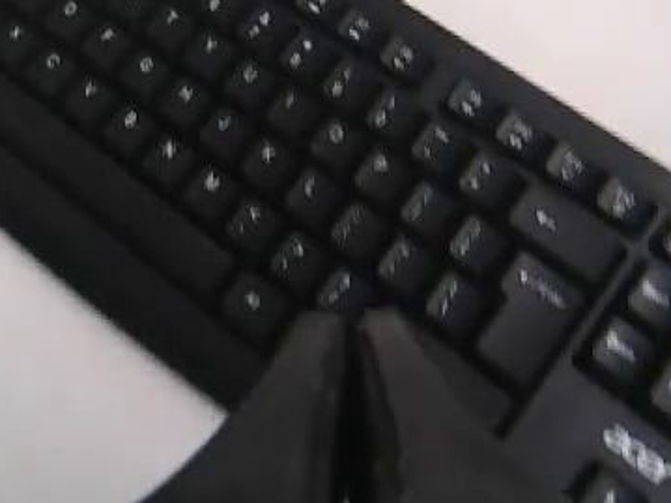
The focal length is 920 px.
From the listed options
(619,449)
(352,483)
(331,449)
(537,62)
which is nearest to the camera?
(331,449)

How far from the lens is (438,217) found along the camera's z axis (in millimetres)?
295

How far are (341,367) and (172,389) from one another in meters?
0.216

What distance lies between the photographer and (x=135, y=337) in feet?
1.002

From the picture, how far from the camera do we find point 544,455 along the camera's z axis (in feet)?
0.901

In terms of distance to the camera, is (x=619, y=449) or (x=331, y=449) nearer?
(x=331, y=449)

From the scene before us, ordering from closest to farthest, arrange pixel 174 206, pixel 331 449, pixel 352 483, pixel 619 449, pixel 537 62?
pixel 331 449, pixel 352 483, pixel 619 449, pixel 174 206, pixel 537 62

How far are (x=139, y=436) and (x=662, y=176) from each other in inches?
7.36

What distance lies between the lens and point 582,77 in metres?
0.331

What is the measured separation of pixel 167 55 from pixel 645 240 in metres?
0.173

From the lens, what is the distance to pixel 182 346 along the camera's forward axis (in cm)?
29.9

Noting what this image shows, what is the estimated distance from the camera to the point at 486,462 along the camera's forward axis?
0.081 m

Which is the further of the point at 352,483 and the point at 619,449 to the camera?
the point at 619,449

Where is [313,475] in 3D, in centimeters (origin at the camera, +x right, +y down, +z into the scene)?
(-0.2, 1.8, 7.8)

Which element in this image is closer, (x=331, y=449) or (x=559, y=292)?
(x=331, y=449)

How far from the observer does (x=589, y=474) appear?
272 mm

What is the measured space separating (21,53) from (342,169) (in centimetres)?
12.6

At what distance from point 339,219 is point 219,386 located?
0.065m

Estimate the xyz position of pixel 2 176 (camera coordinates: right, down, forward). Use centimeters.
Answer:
(-11.5, -2.6, 31.9)

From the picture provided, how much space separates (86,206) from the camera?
12.24 inches

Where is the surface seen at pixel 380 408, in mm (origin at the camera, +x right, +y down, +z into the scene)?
(4, 15, 91)

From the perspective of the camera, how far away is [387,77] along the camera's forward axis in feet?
1.023

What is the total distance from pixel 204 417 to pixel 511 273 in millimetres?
109
